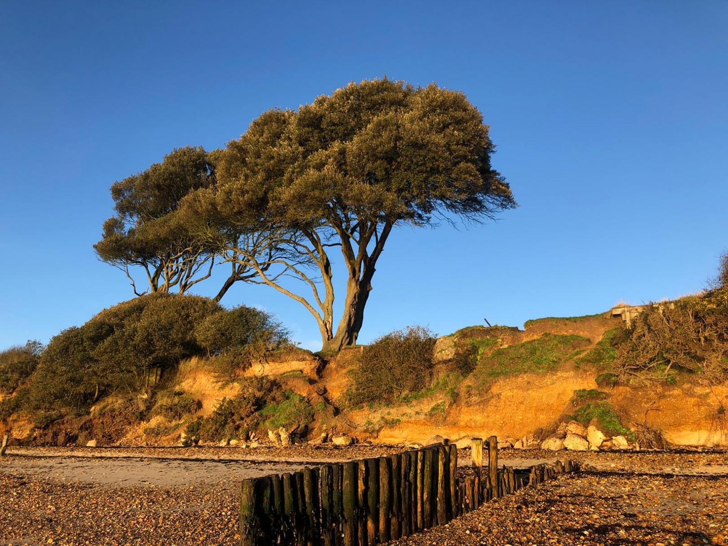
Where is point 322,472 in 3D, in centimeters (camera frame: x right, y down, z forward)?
(-63, 305, 834)

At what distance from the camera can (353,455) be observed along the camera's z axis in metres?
17.4

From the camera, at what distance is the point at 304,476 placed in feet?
26.4

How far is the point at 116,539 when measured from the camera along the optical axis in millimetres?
9125

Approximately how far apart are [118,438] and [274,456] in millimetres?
12241

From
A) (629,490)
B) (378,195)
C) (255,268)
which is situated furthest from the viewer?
(255,268)

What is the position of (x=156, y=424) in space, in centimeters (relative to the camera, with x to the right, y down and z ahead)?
(-1024, 746, 2688)

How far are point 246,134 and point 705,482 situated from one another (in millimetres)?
26155

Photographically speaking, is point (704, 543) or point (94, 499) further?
point (94, 499)

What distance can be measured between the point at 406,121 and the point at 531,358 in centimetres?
1271

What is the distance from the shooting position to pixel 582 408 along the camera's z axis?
1834 cm

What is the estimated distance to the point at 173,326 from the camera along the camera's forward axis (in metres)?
30.7

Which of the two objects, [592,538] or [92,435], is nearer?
[592,538]

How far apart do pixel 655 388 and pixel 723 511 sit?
9030 mm

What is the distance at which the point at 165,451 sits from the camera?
71.3ft

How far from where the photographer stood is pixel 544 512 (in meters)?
9.72

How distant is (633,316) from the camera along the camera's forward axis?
20.0 meters

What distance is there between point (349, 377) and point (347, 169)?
33.1ft

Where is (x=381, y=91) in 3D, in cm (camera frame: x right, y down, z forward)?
(96, -978, 2948)

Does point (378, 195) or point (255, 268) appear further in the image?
point (255, 268)

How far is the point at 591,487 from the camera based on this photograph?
1143 centimetres

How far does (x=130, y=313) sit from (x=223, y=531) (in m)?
26.9

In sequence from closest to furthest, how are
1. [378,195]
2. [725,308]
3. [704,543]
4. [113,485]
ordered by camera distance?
[704,543], [113,485], [725,308], [378,195]
